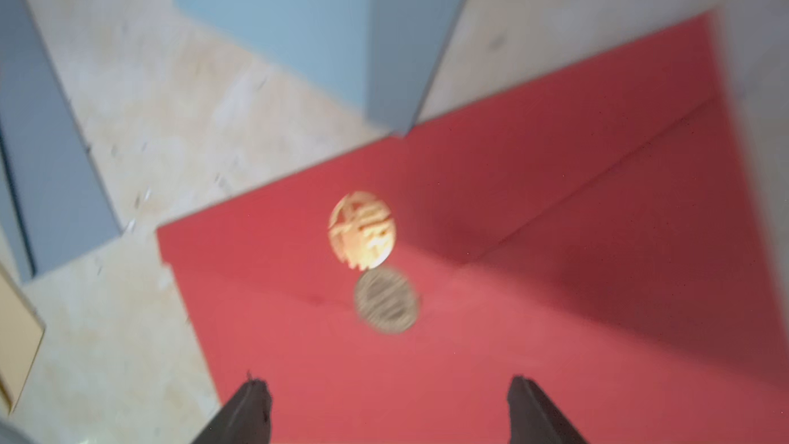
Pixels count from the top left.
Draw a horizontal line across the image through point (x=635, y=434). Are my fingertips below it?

No.

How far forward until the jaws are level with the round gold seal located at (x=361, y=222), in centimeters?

Approximately 5.4 centimeters.

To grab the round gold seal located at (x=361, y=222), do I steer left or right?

Left.

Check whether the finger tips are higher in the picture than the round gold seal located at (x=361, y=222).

No.

